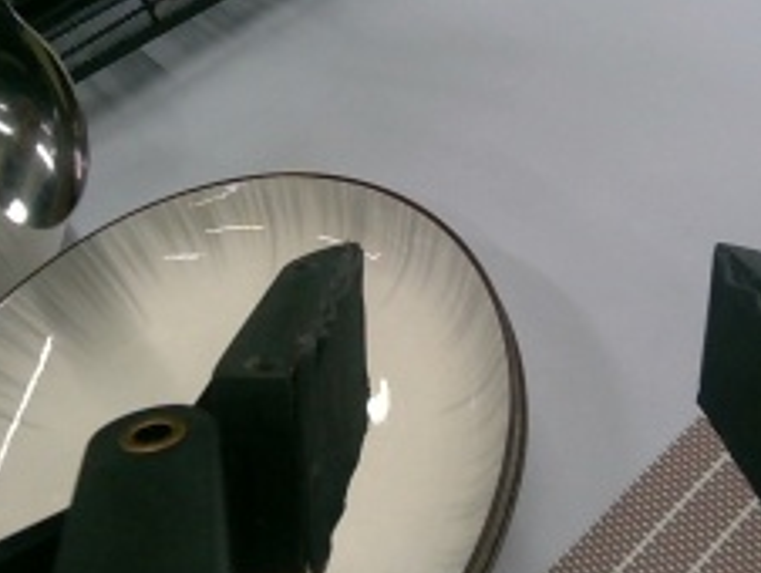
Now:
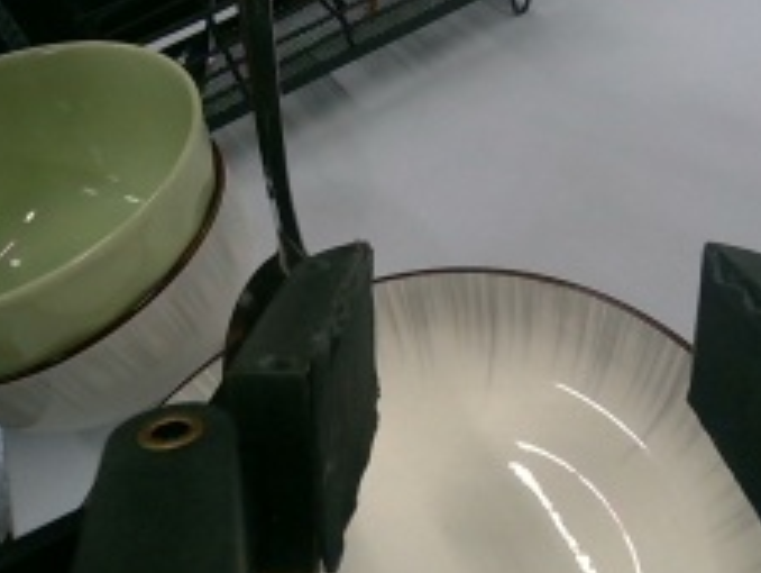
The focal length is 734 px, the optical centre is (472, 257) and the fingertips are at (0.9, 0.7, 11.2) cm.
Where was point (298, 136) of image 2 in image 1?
[117, 110]
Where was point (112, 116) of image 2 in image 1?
out of view
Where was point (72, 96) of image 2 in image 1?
out of view
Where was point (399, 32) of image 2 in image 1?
[201, 5]
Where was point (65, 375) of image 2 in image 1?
out of view
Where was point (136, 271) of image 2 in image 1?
out of view
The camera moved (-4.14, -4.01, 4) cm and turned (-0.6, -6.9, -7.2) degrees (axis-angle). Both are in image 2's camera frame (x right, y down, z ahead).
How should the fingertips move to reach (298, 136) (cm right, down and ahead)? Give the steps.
Same point in image 1: (117, 110)
Lens distortion: small
Without the rotation = (117, 110) rotated by (0.6, 6.9, 7.2) degrees = (240, 73)
Disparity in y = 73 − 136 = -63 px
Pixels from centre = 73 − 257 = -184 px
Depth = (focal length × move down − pixels from centre × move ahead) / disparity = (734 × (-4.01) − (-184) × 4) / (-63) = (-2943.34 − (-736)) / (-63) = -2207.34 / (-63) = 35.0 cm
Right of the camera = (x − centre x) × depth / focal length = (298 − 472) × 35.0 / 734 = -8.3 cm
Down from the camera = (y − centre y) × depth / focal length = (136 − 257) × 35.0 / 734 = -5.8 cm
From the fingertips = (right, down, depth) − fingertips = (-8.3, -5.8, 35.0) − (0.9, 0.7, 11.2) = (-9.2, -6.5, 23.8) cm
Between the fingers? no
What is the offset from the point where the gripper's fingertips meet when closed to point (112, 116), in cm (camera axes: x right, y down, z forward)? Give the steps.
Same point in image 1: out of view, so can't triangulate
Depth by eye ≈ 25.7 cm
Right of the camera = (x − centre x) × depth / focal length = (112 − 472) × 25.7 / 734 = -12.6 cm
Down from the camera = (y − centre y) × depth / focal length = (116 − 257) × 25.7 / 734 = -4.9 cm
From the fingertips = (right, down, depth) − fingertips = (-12.6, -4.9, 25.7) − (0.9, 0.7, 11.2) = (-13.5, -5.6, 14.5) cm
Between the fingers? no
